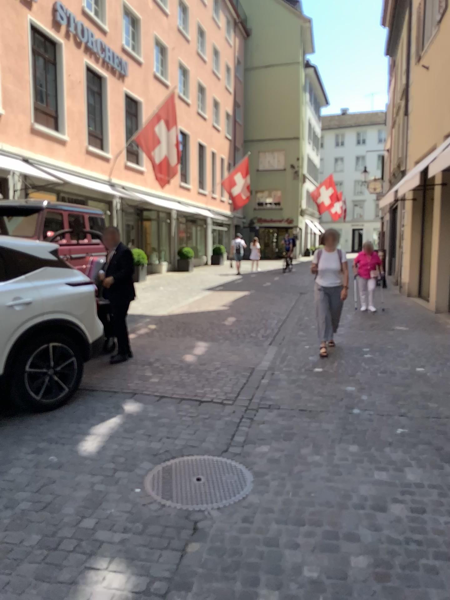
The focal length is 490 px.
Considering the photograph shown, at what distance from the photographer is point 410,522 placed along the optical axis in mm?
2682

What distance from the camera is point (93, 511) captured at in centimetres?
281

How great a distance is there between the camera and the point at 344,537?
2.57 metres

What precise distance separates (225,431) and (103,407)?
1190 millimetres

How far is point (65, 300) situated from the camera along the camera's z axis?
453 cm

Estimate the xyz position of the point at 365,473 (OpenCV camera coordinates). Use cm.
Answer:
(93, 116, 327)

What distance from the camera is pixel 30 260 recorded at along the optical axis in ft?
15.1

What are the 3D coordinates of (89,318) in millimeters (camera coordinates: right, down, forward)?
(-1364, 205, 4902)

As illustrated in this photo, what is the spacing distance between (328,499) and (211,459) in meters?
0.90

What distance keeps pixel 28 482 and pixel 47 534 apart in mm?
626

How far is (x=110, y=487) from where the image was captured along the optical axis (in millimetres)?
3076

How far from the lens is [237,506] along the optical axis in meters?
2.91

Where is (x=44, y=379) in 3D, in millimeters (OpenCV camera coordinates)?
(-1635, 734, 4434)

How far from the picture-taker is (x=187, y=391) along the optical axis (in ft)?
16.3

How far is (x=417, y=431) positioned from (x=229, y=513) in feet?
6.22

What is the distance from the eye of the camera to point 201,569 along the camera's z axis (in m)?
2.34

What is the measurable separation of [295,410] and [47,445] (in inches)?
84.4
